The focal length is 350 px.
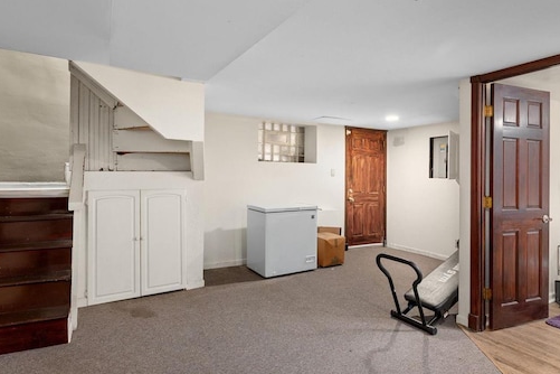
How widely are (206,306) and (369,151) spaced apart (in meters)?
4.33

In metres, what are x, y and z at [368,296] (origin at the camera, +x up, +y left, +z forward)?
(-1.18, -0.96, 3.79)

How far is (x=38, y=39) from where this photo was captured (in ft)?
7.94

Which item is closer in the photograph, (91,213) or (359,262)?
(91,213)

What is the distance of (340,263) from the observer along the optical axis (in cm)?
514

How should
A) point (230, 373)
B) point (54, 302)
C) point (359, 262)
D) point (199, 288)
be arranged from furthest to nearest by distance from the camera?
point (359, 262) → point (199, 288) → point (54, 302) → point (230, 373)

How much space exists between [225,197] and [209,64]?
2.49m

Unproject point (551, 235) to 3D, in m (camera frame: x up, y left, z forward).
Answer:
(-0.52, -2.93, 3.76)

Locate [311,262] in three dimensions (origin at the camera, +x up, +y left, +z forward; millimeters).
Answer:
(-1044, -434, 4823)

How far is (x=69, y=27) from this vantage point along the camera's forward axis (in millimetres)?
2207

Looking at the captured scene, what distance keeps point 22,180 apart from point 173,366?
3.44 metres

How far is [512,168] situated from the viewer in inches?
120

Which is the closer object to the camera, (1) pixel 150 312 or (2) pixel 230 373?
(2) pixel 230 373

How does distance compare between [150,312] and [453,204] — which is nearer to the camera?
[150,312]

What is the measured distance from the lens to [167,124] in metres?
3.48

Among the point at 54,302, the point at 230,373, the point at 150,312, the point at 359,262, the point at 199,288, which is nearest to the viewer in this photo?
the point at 230,373

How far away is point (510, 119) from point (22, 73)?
539 cm

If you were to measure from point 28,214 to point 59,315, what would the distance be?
111 cm

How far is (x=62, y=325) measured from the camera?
2.57 m

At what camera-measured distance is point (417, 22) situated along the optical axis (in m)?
2.02

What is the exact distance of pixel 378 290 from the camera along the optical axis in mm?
3984

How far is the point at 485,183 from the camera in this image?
2963 mm

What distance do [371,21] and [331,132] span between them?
13.5 feet
